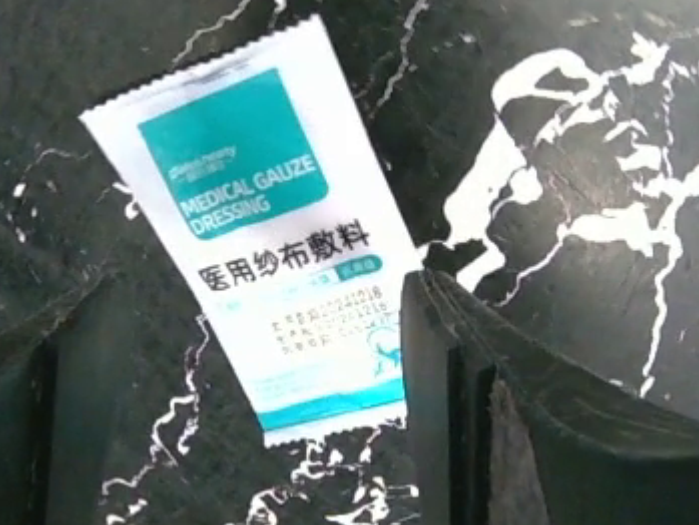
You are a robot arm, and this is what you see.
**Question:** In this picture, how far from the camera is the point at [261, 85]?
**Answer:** Maybe 17.0 centimeters.

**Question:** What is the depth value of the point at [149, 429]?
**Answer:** The point at [149, 429] sits about 22.5 centimeters away.

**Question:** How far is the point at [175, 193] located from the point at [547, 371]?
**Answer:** It comes to 11.6 centimeters.

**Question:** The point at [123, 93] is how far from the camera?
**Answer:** Depth: 17.7 centimeters.

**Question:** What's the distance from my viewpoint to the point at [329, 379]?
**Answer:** Depth: 20.7 centimeters.

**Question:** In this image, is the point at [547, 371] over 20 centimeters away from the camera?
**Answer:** No.

